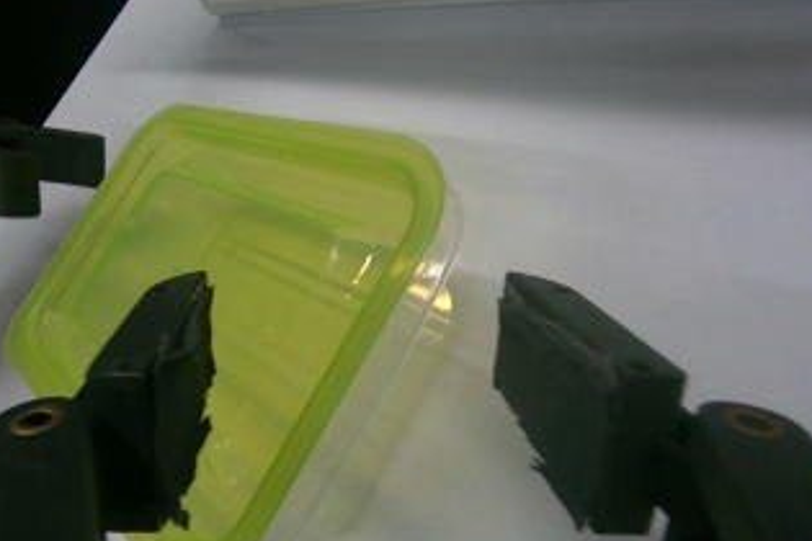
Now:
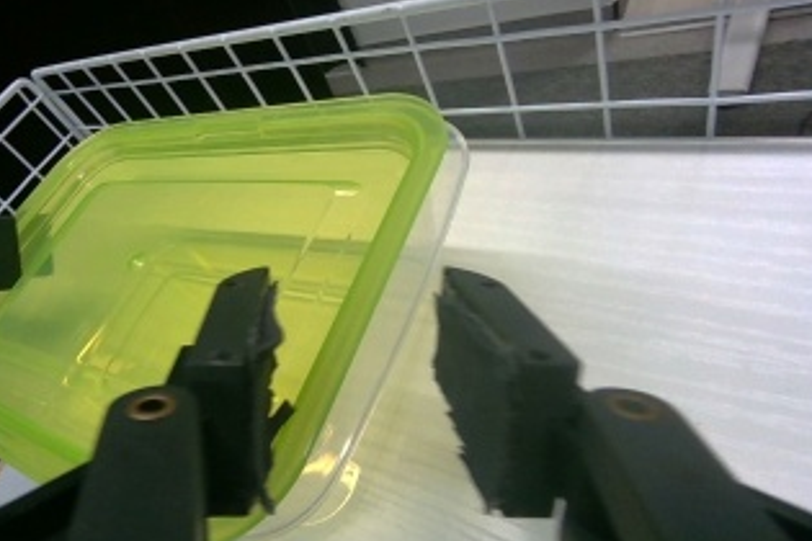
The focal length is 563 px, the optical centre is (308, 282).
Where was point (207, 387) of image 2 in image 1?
on the gripper
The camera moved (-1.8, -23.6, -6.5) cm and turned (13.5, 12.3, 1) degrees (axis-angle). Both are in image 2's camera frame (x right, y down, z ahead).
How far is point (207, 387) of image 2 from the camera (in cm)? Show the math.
Match in image 1: it moves with the camera, so can't triangulate
Depth by eye ≈ 7.1 cm
